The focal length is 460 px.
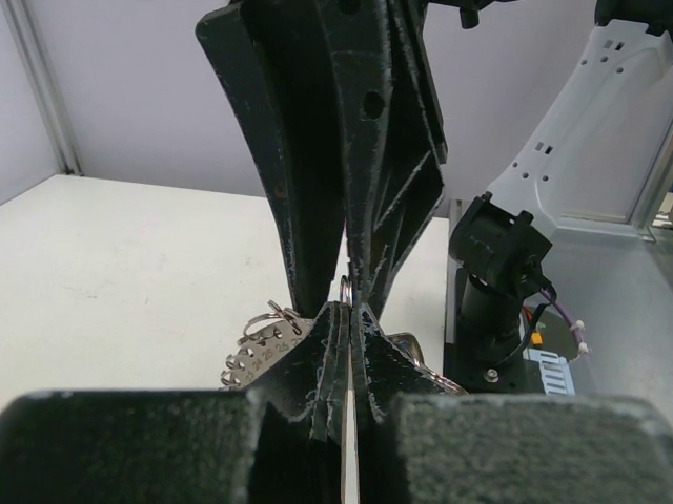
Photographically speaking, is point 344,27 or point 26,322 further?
point 26,322

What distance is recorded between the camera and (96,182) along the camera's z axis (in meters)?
0.80

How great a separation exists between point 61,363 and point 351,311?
44.0cm

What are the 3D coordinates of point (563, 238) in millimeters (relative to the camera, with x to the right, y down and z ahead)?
(345, -20, 677)

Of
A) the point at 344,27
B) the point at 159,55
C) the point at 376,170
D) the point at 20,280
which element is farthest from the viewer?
the point at 159,55

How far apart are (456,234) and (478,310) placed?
0.277 ft

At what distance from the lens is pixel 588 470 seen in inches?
1.16

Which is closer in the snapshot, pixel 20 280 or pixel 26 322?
pixel 26 322

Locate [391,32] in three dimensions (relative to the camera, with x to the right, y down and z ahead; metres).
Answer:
(0.020, -0.079, 0.163)

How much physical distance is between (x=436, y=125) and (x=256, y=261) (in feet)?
1.46

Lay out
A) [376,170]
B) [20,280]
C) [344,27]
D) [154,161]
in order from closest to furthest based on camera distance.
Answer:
[344,27], [376,170], [20,280], [154,161]

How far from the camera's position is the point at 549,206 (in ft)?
1.35

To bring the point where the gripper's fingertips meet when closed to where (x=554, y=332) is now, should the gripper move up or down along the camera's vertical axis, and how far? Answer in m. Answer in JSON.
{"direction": "down", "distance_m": 0.072}

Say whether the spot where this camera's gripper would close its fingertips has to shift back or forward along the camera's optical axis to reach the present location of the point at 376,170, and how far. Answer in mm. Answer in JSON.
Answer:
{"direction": "forward", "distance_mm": 23}

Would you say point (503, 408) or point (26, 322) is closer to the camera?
point (503, 408)

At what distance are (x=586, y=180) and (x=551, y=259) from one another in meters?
0.15

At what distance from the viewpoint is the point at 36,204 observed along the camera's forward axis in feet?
2.42

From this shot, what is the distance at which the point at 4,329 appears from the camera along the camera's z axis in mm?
500

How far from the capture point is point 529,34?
602mm

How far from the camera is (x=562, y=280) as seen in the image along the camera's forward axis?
58.8 centimetres

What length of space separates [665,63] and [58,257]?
71.1cm

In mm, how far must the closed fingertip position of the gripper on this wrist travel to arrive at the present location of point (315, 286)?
39

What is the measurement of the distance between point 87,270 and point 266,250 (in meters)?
0.23

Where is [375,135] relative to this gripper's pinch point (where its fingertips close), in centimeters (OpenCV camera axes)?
(1.0, -6.1, 1.5)

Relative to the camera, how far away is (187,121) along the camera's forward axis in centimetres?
78.2

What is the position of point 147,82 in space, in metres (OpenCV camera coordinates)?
(-0.309, -0.278, 0.761)

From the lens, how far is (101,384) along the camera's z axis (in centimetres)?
43.9
